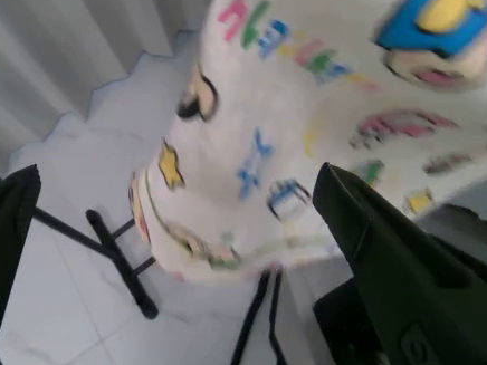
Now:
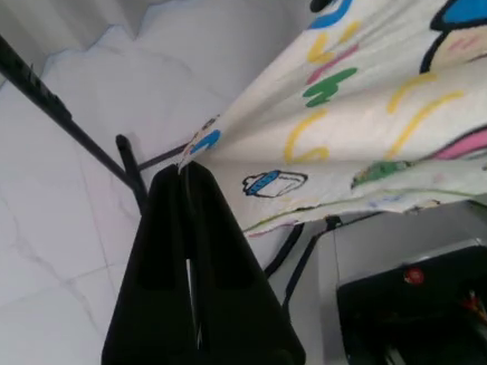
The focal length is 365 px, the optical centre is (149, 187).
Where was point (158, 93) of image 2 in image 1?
[116, 164]
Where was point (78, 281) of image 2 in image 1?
[76, 364]
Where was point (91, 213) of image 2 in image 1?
[76, 291]
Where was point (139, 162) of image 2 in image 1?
[111, 231]
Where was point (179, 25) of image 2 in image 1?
[123, 101]
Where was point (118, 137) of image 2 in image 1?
[88, 213]
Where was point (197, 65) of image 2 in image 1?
[146, 132]
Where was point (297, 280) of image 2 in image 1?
[276, 307]
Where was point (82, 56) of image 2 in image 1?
[41, 146]
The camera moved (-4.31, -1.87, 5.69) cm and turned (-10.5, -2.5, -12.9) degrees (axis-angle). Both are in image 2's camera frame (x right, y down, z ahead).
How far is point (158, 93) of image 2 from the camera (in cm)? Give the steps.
Same point in image 1: (116, 164)
Lens distortion: small
With the camera's turn undone = (116, 164) rotated by (10.5, 2.5, 12.9) degrees = (145, 91)
Parallax in x = 145 - 158 = -13 px
Pixels from centre = 145 - 149 = -4 px
Depth = (focal length × move right - pixels from centre × move ahead) / parallax = (365 × (-4.31) - (-4) × 5.69) / (-13) = (-1573.15 - (-22.76)) / (-13) = -1550.39 / (-13) = 119.3 cm
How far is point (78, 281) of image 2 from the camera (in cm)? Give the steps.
Same point in image 1: (76, 364)
Lens distortion: small
With the camera's turn undone = (76, 364) rotated by (10.5, 2.5, 12.9) degrees = (69, 270)
Parallax in y = 270 - 281 = -11 px
Pixels from centre = 270 - 187 = 83 px
Depth = (focal length × move down - pixels from centre × move ahead) / parallax = (365 × (-1.87) - 83 × 5.69) / (-11) = (-682.55 - 472.27) / (-11) = -1154.82 / (-11) = 105.0 cm
